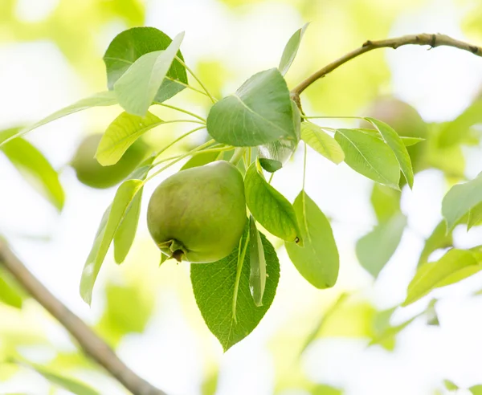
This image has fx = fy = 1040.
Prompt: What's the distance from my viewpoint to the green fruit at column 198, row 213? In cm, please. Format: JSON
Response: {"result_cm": 48.8}

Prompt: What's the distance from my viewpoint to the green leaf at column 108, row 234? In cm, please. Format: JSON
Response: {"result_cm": 48.6}

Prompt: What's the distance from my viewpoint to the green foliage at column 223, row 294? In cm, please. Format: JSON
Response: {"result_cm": 54.7}

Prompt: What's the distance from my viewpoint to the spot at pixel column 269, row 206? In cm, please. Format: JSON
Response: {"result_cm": 49.7}

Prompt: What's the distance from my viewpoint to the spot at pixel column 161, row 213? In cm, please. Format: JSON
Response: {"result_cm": 49.4}

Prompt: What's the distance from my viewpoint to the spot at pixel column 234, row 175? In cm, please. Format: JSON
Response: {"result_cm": 51.0}

